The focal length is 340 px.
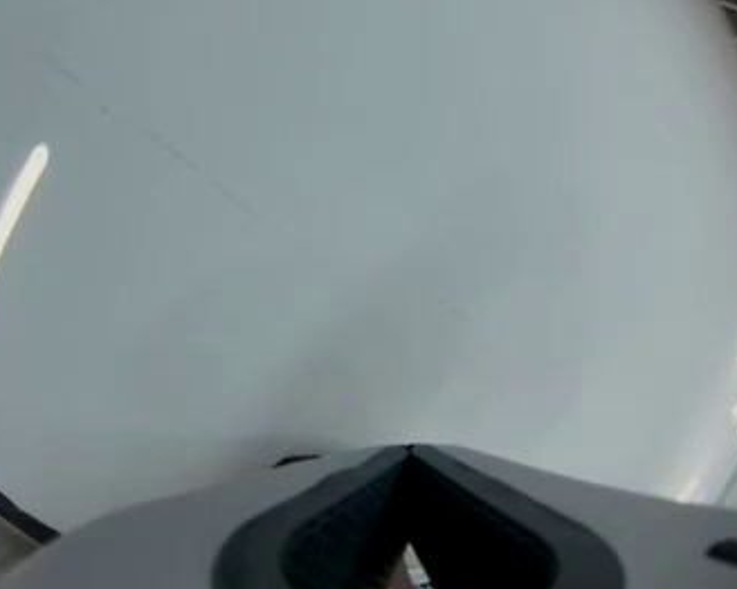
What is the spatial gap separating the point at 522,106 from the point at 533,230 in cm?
23.5

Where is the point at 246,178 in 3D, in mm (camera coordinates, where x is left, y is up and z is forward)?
(182, 169, 473)

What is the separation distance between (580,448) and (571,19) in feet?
3.339

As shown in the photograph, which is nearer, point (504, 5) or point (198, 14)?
point (198, 14)

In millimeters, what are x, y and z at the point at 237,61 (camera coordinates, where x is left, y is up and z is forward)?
(204, 346, 435)

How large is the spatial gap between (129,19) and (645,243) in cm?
112.9

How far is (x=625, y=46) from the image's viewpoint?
0.559 meters

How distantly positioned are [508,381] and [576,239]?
1.055 ft

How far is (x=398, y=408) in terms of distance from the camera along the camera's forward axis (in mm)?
591

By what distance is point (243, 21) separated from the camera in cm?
42.2

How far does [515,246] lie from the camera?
58.2cm

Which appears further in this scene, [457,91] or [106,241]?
[457,91]

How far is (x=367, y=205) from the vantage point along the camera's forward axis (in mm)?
516

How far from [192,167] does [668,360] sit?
122.2 cm

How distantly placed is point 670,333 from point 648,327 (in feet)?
0.433

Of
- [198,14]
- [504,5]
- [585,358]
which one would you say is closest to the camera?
[198,14]

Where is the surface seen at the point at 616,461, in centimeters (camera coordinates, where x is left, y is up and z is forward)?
(-70.8, -49.8, 78.3)

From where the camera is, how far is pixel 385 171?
0.511 m

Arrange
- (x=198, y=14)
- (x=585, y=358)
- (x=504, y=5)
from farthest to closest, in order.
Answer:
(x=585, y=358) → (x=504, y=5) → (x=198, y=14)

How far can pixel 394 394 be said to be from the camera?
1.913 feet

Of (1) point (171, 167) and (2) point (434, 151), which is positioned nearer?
(1) point (171, 167)

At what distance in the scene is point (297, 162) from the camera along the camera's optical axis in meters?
0.484

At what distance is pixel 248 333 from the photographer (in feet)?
1.688
